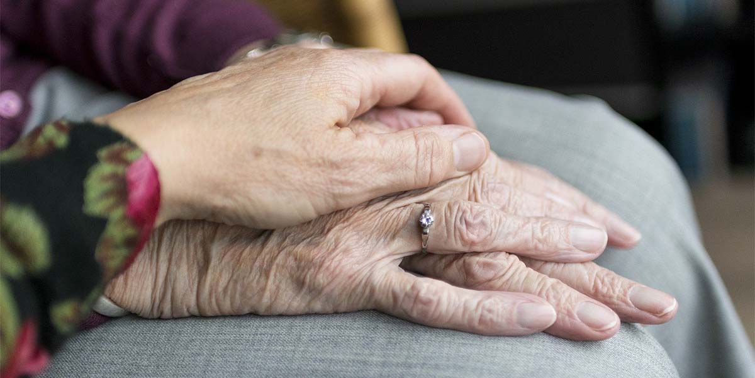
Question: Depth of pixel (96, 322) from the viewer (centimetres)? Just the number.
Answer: 35.8

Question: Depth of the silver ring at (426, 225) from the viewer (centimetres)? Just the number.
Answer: 35.5

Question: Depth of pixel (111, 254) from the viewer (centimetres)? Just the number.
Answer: 30.2

